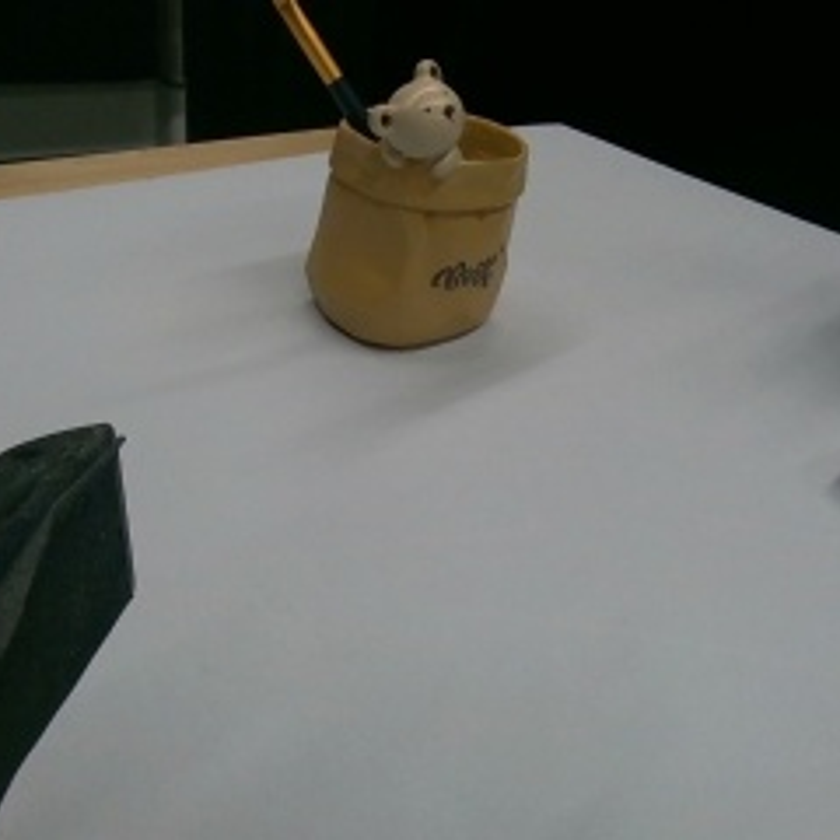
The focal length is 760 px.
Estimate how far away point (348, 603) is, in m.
0.204
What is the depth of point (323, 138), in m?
0.593
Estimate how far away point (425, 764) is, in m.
0.171
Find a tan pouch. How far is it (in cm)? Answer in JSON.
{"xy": [404, 267], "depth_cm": 29.0}
